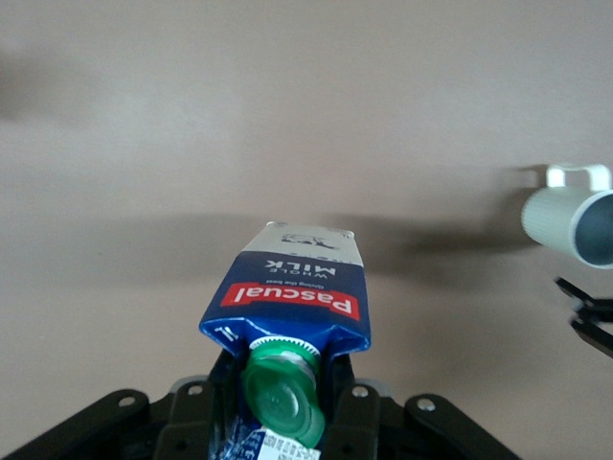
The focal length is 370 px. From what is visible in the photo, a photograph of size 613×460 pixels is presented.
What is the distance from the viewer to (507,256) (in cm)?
48.7

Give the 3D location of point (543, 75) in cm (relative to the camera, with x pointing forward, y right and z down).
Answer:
(44.0, 28.0, -19.0)

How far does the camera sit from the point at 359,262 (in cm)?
19.5

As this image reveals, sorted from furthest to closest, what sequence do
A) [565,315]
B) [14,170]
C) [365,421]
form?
[565,315] > [14,170] > [365,421]

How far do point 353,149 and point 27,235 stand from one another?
0.44m

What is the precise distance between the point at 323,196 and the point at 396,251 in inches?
4.71

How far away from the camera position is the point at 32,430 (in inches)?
21.54

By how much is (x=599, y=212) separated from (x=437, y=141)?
20.8 centimetres

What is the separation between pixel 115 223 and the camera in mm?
480

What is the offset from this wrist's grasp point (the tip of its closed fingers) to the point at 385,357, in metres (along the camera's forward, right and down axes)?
(0.356, 0.117, 0.112)

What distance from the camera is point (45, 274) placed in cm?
49.5

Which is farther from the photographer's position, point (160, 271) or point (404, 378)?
point (404, 378)

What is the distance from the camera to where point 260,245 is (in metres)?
0.20

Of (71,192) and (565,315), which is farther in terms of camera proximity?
(565,315)

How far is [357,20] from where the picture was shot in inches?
16.83

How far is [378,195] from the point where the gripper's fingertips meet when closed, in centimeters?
34.0

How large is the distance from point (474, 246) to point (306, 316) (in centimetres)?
41.2

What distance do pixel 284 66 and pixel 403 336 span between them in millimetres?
383

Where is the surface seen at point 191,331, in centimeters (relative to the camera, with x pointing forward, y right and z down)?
(51.2, -16.4, 13.4)

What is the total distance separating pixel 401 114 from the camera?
0.45m

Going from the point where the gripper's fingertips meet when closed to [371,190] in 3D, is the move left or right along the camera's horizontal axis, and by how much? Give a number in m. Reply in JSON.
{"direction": "right", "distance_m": 0.088}

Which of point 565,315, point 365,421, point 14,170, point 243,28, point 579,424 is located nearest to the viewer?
point 365,421

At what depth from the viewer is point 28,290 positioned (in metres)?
0.50

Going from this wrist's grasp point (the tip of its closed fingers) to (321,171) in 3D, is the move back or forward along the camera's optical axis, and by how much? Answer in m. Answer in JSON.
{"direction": "forward", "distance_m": 0.300}

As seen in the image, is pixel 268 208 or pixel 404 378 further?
pixel 404 378

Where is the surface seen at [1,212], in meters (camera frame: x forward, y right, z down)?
(0.477, -0.399, -0.028)

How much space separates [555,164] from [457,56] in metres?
0.18
